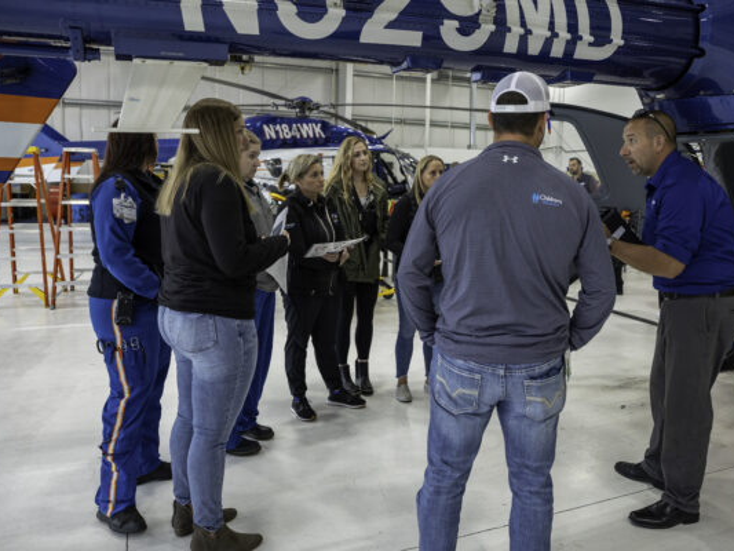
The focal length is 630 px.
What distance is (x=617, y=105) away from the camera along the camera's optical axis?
60.3 feet

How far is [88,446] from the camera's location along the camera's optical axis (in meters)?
3.33

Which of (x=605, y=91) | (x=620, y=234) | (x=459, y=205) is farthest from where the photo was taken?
(x=605, y=91)

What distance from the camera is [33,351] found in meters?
5.17

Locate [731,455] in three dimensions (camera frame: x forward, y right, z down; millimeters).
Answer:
(3239, 1920, 945)

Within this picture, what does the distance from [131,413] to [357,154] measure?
2262mm

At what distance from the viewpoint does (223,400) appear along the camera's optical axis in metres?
2.08

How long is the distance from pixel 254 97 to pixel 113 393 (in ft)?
66.1

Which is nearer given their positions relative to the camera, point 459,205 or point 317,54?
point 459,205

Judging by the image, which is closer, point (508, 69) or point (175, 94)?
point (175, 94)

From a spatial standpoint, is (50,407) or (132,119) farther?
(50,407)

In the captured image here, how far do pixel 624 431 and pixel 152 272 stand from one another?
272 cm

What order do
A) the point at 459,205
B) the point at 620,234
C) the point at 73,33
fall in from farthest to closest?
the point at 620,234 → the point at 73,33 → the point at 459,205

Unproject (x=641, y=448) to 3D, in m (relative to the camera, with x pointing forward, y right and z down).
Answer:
(3.33, 1.48, 0.93)

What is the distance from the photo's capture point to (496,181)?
5.42 ft

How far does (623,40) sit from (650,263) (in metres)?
1.07

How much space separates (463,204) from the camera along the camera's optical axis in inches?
66.1

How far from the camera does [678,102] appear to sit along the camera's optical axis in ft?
10.3

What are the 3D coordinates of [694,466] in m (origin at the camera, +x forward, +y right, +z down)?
(2.53, 1.34, 0.78)

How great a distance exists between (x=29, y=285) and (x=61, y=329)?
55.8 inches

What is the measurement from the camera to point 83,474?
119 inches

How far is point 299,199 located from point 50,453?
1.84 meters

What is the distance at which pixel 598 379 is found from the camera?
453 cm
